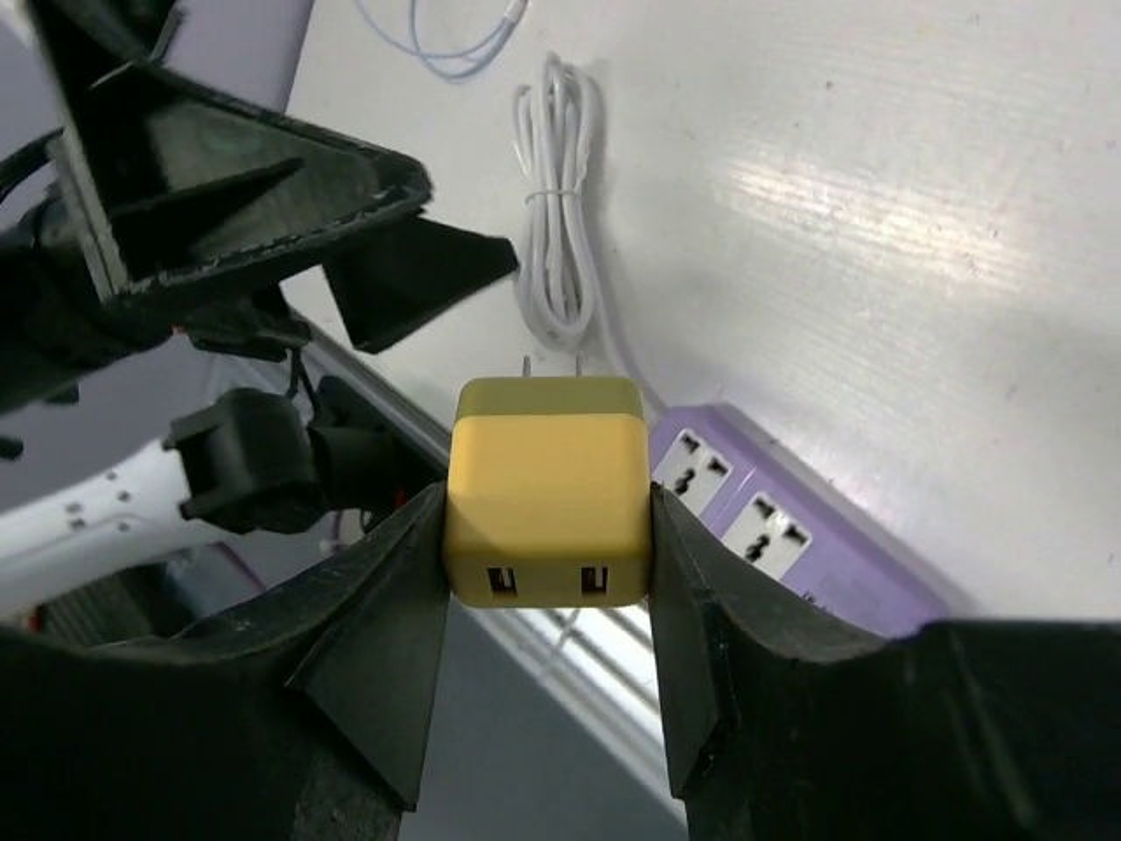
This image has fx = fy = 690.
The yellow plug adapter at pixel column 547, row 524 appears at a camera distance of 13.2 centimetres.
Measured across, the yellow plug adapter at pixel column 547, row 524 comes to 4.0 centimetres.
